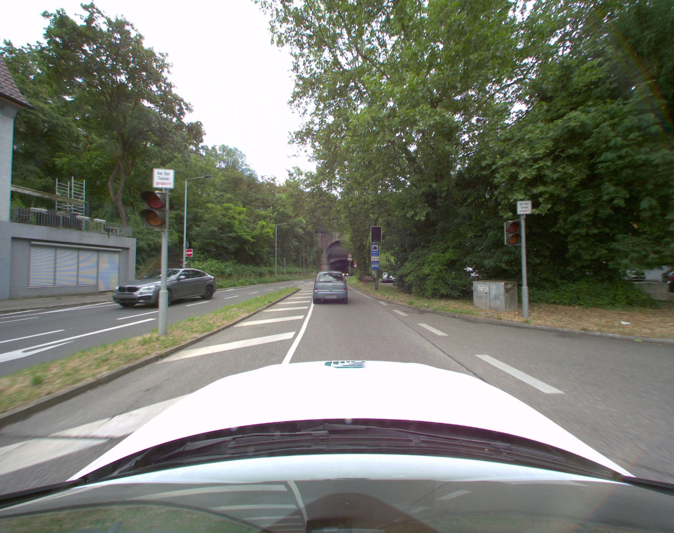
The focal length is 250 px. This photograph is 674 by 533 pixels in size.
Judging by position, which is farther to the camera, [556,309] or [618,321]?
[556,309]

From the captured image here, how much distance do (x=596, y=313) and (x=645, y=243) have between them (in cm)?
219

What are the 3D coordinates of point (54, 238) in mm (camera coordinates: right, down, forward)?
(-16193, -1479, 14219)

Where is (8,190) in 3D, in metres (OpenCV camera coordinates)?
(-16.57, -3.65, 12.54)

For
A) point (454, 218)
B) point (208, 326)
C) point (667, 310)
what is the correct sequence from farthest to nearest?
point (454, 218) > point (667, 310) > point (208, 326)

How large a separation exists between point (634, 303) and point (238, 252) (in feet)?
101

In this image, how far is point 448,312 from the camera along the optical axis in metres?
9.48

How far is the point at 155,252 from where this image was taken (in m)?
24.1

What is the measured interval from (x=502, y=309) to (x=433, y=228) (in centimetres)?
605

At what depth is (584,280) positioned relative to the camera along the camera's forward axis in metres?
8.84

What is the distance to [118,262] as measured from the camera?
17.7 m

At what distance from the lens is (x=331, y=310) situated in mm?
9971

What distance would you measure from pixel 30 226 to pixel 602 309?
83.2 ft

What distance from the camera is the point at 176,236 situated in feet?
97.1

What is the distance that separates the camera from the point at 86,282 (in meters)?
15.9

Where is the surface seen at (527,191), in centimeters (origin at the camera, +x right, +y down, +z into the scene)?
(602, -236, 819)

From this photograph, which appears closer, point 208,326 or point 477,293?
point 208,326

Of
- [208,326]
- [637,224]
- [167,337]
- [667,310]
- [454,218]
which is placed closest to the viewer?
[167,337]

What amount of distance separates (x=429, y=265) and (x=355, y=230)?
719 centimetres

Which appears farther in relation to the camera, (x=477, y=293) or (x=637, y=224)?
(x=477, y=293)

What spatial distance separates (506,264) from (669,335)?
13.9 ft

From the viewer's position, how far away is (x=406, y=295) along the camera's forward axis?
14.2 metres

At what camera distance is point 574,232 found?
791cm
